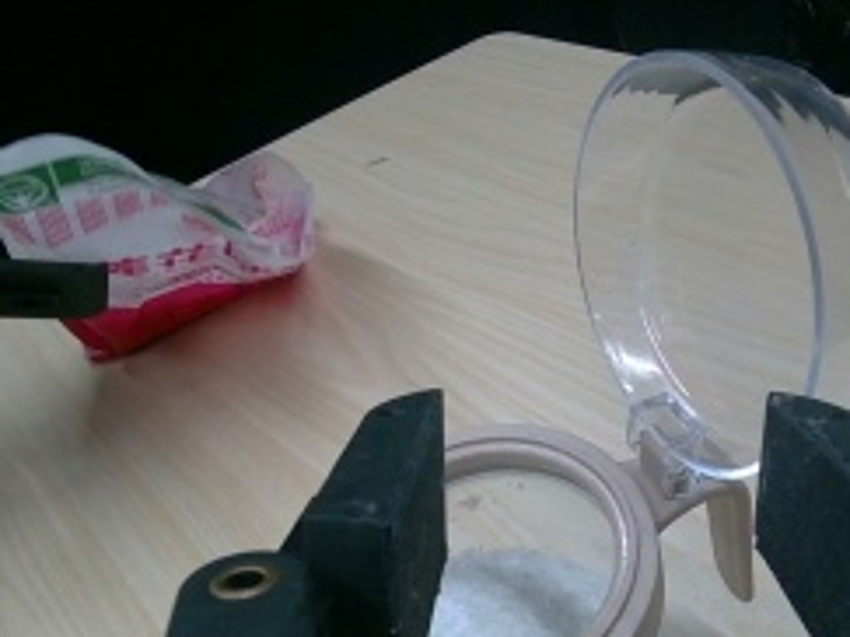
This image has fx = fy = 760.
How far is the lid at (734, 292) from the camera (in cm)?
14.5
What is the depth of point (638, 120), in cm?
15.4
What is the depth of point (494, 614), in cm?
18.9
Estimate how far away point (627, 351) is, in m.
0.18
